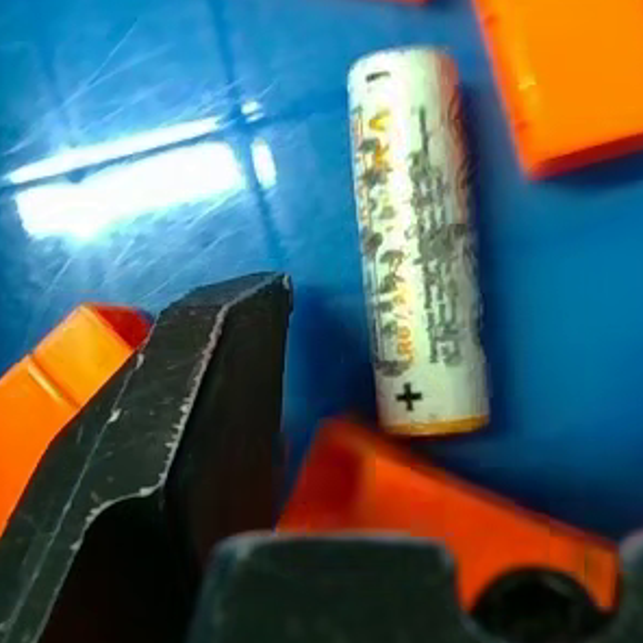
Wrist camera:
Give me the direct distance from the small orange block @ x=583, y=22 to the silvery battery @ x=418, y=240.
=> 3.2 centimeters.
